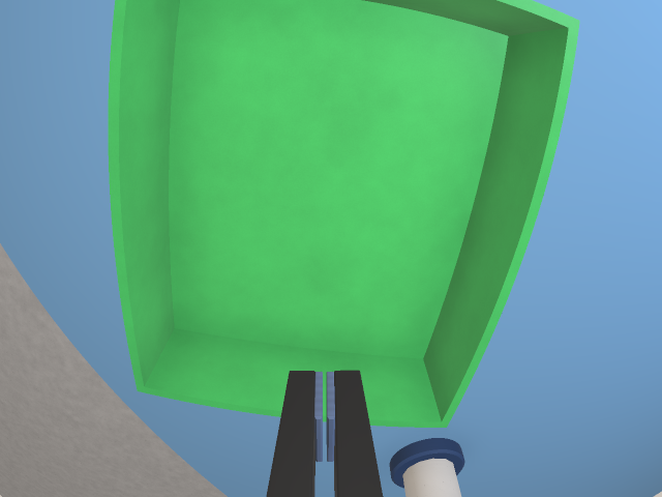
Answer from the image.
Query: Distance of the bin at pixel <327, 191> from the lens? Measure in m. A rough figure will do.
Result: roughly 0.27 m
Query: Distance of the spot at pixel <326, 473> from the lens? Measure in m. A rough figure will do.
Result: roughly 0.42 m
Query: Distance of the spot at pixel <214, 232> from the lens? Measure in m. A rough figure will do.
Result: roughly 0.28 m
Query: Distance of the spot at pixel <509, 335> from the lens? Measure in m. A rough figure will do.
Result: roughly 0.33 m
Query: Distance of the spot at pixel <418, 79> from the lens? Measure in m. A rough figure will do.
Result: roughly 0.24 m
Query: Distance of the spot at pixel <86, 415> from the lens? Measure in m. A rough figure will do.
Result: roughly 1.62 m
